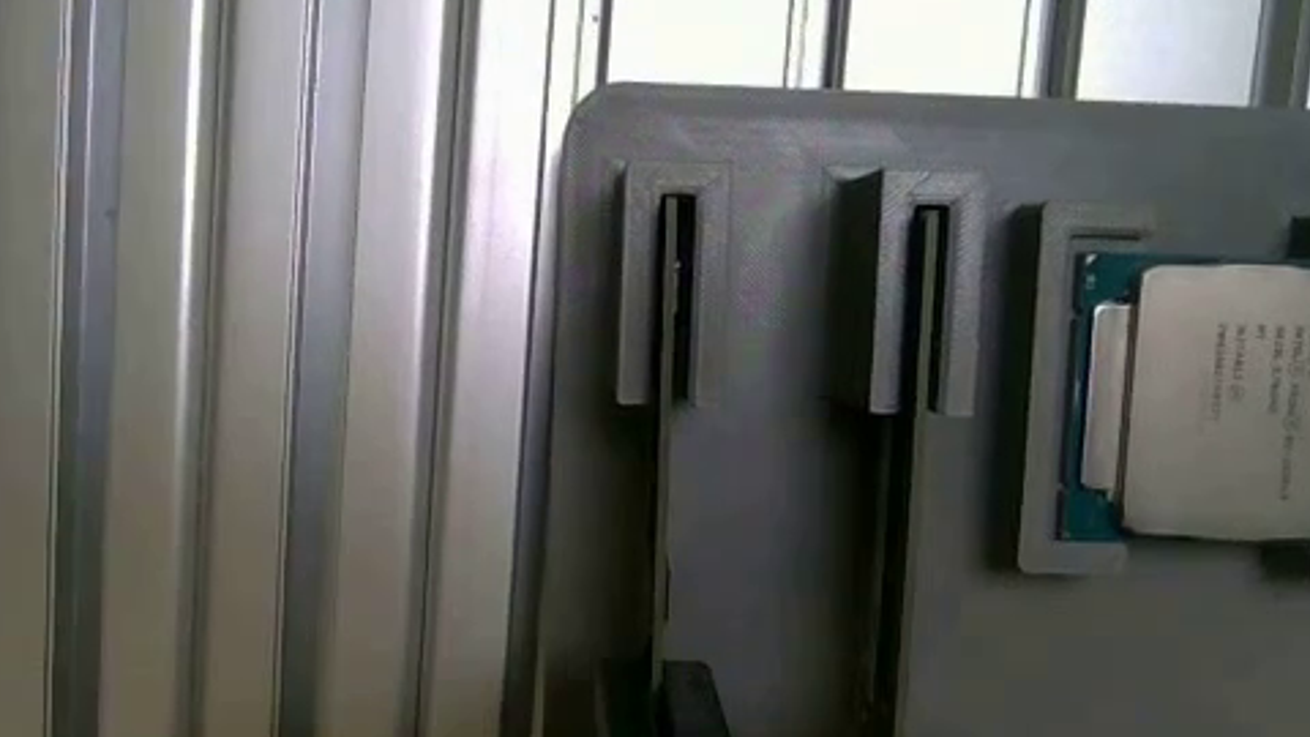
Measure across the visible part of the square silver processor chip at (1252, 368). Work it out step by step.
Actual span: about 4.2 cm
Endpoints: (1239, 538), (1260, 266)
Span in pixels = sqrt((1260 - 1239)^2 + (538 - 266)^2) = 273 px
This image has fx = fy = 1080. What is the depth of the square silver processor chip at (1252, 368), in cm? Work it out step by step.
Distance from the camera = focal length * actual span / span in pixels = 1080 * 4.2 / 273 = 16.6 cm
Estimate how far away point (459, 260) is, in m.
0.181
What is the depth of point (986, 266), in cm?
17.2
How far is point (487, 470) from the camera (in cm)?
18.2
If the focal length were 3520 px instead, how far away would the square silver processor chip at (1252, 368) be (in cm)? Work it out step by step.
Distance from the camera = focal length * actual span / span in pixels = 3520 * 4.2 / 273 = 54.2 cm
